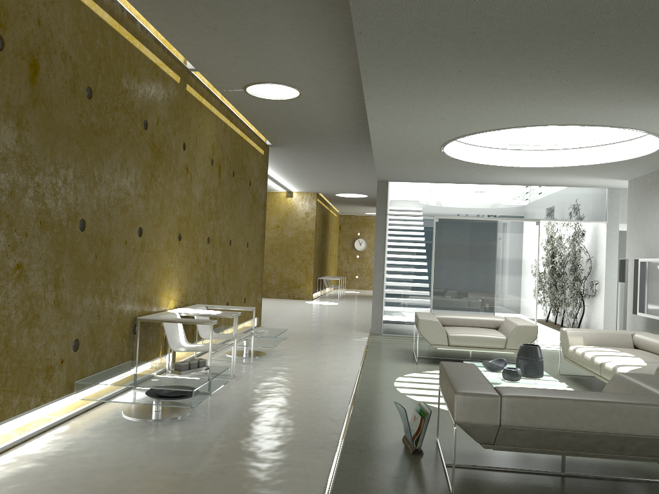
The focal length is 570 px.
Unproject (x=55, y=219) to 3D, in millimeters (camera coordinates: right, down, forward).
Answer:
(-1893, -189, 3935)

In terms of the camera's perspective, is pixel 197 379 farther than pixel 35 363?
Yes

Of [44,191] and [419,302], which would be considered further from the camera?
[419,302]

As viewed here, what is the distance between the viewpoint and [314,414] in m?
4.67

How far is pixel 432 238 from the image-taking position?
9954 millimetres

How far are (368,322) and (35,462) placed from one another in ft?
29.1

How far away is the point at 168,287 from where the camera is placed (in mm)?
6005

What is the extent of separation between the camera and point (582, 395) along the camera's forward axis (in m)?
3.16

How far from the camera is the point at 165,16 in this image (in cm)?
491

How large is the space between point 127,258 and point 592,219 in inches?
307

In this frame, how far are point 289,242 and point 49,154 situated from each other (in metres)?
13.6

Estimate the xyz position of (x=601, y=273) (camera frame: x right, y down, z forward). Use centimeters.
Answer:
(467, 46, 981)

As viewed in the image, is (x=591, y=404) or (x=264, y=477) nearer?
(x=591, y=404)

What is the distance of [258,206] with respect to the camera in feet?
32.5

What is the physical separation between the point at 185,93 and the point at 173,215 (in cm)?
136

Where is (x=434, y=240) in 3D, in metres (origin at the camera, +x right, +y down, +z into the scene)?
(1.82, -0.11, 9.89)

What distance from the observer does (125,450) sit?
364cm

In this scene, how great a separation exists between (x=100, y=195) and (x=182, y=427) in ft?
6.29

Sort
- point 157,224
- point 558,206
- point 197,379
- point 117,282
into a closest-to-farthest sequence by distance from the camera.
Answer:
point 197,379 < point 117,282 < point 157,224 < point 558,206

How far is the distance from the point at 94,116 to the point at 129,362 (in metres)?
2.10

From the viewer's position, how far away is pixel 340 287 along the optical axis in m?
18.7

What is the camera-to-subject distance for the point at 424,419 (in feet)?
12.6

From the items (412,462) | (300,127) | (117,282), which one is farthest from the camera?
(300,127)
